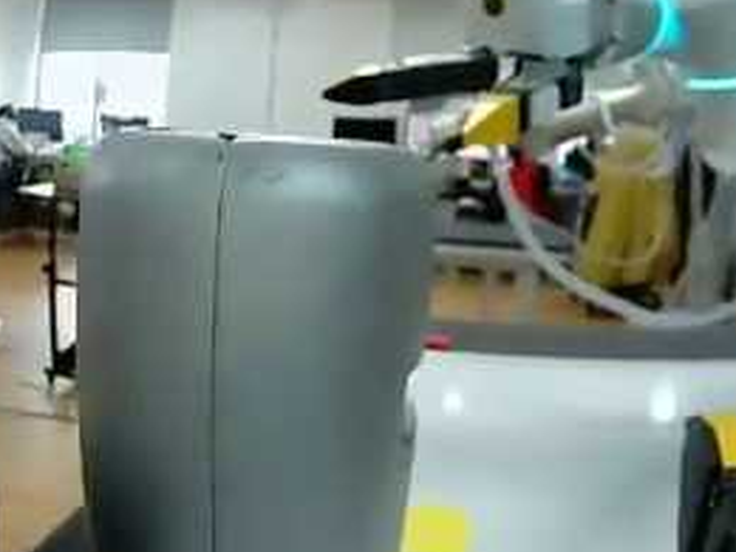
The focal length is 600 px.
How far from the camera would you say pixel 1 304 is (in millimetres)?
2813

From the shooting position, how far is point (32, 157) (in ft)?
14.137

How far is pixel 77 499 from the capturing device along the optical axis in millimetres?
1426

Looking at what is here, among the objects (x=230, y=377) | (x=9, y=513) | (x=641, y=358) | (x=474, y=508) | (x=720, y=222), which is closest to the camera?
(x=230, y=377)

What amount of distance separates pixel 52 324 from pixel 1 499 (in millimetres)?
872

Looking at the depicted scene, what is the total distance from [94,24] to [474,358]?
5.382m

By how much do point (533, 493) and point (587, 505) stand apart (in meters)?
0.034

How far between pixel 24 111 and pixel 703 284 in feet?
17.732

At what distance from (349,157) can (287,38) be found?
199.41 inches

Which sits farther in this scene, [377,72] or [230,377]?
[377,72]

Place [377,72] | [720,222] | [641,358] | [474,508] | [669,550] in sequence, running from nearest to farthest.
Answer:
[669,550]
[474,508]
[377,72]
[641,358]
[720,222]

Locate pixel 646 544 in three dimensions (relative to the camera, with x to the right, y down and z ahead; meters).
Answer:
(0.151, 0.154, 0.282)

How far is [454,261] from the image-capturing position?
1486 millimetres

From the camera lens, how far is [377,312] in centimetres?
6.6

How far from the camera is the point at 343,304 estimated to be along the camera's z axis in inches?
2.50

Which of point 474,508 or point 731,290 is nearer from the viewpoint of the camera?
point 474,508

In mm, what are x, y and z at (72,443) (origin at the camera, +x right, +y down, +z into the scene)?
(-917, 567, 1697)

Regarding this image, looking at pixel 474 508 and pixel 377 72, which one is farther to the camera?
pixel 377 72

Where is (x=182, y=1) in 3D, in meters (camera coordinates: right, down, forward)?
(-1.626, -2.354, 4.651)

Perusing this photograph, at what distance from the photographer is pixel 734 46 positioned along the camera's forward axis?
0.386 m

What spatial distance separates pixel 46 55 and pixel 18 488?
475.8 centimetres

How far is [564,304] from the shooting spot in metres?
3.775

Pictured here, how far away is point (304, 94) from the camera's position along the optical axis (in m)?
4.772
